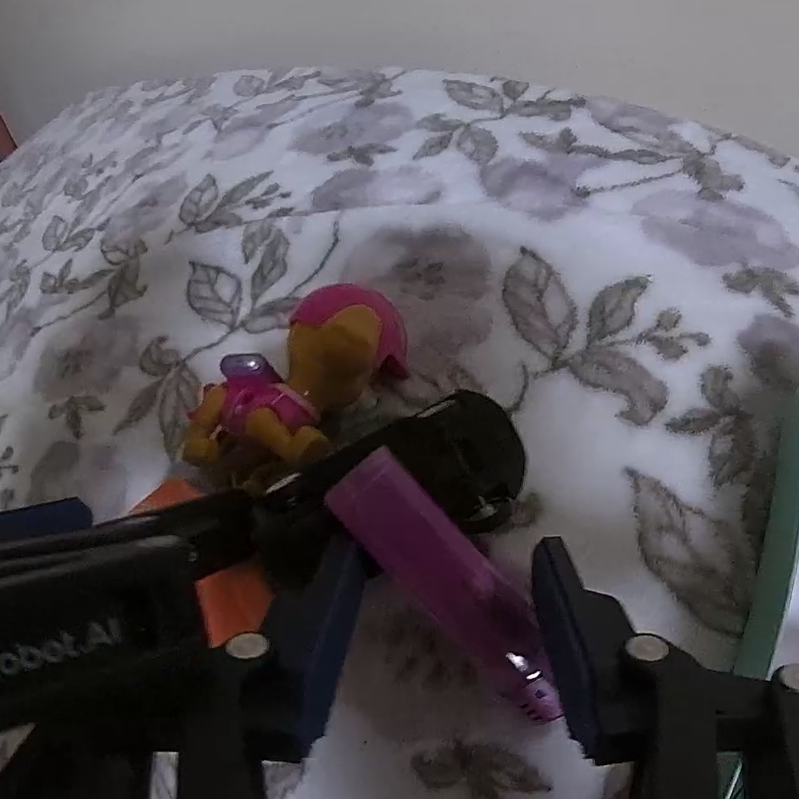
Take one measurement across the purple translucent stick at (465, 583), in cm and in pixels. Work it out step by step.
Real size ≈ 2.0 cm
Opposite edges: (429, 618), (489, 561)
Size in the image = sqrt((489 - 429)^2 + (618 - 561)^2) = 83 px
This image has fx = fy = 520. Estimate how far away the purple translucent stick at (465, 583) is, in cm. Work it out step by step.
Depth = focal length * real size / size in the image = 520 * 2.0 / 83 = 12.5 cm
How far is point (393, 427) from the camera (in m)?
0.139
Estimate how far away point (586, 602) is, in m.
0.091
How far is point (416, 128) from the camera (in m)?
0.264
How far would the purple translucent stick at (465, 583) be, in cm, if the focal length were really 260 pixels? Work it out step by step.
Depth = focal length * real size / size in the image = 260 * 2.0 / 83 = 6.3 cm
